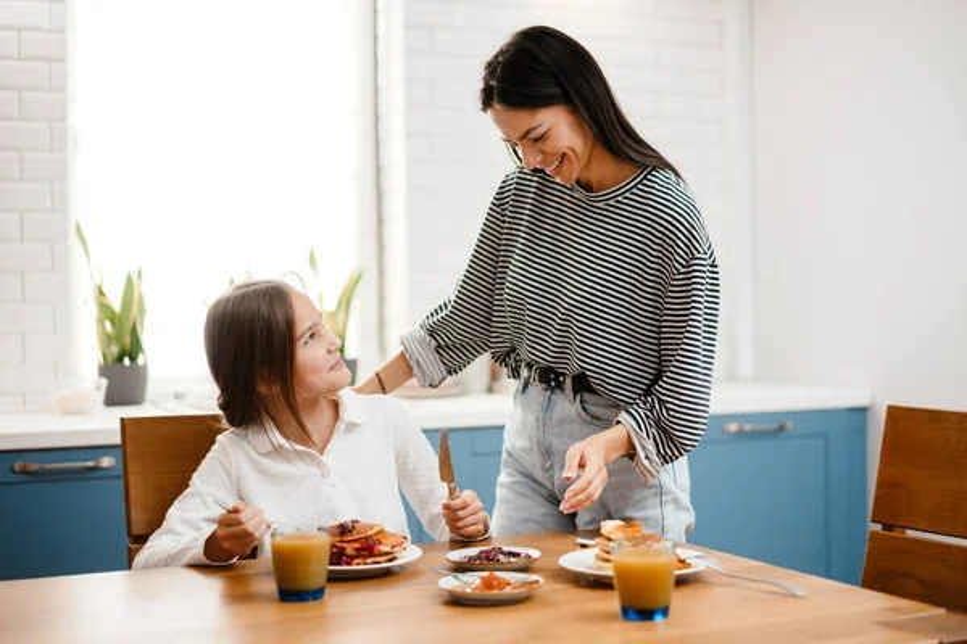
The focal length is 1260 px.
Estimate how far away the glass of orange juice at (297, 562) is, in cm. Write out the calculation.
Opposite edges: (300, 530), (300, 601)
Physical size ≈ 9.0 cm
Apparent size = 601 - 530 = 71 px
Depth = focal length · physical size / apparent size = 1260 · 9.0 / 71 = 159.7 cm
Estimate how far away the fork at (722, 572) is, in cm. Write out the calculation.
Opposite edges: (681, 554), (804, 596)
Physical size ≈ 17.3 cm
Apparent size = √((804 - 681)² + (596 - 554)²) = 130 px
Depth = focal length · physical size / apparent size = 1260 · 17.3 / 130 = 167.7 cm
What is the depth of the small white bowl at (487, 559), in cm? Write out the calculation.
Opposite edges: (445, 557), (540, 557)
Physical size ≈ 13.3 cm
Apparent size = 540 - 445 = 95 px
Depth = focal length · physical size / apparent size = 1260 · 13.3 / 95 = 176.4 cm
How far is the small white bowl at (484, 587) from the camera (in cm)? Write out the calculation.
Opposite edges: (437, 585), (542, 585)
Physical size ≈ 13.1 cm
Apparent size = 542 - 437 = 105 px
Depth = focal length · physical size / apparent size = 1260 · 13.1 / 105 = 157.2 cm
